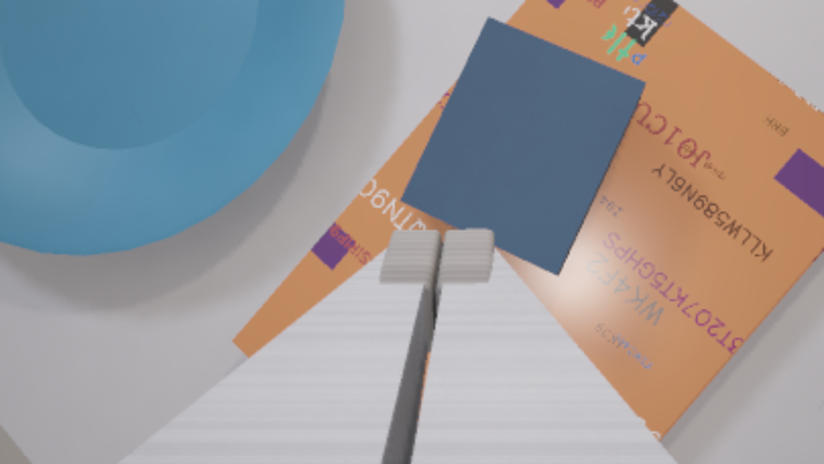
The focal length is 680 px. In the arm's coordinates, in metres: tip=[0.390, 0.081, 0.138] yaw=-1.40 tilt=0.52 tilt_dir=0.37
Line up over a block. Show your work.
Block: pixel (523, 143)
Spot straight below the gripper: (510, 267)
Offset right in the picture ≈ 0.008 m
Offset up in the picture ≈ 0.039 m
Picture right, in the arm's axes = (cos(yaw), sin(yaw)) = (cos(-1.40), sin(-1.40)) = (0.170, -0.985)
Picture up, in the arm's axes = (-sin(yaw), cos(yaw)) = (0.985, 0.170)
Move = offset right × picture right + offset up × picture up = 0.008 × (0.170, -0.985) + 0.039 × (0.985, 0.170) = (0.040, -0.001) m
New position = tip + move = (0.390, 0.081) + (0.040, -0.001) = (0.430, 0.080) m
Length of the move = √(0.040² + (-0.001)²) = 0.040 m
Lined up already (within 0.02 m)? 0.040 ≥ 0.02, so no
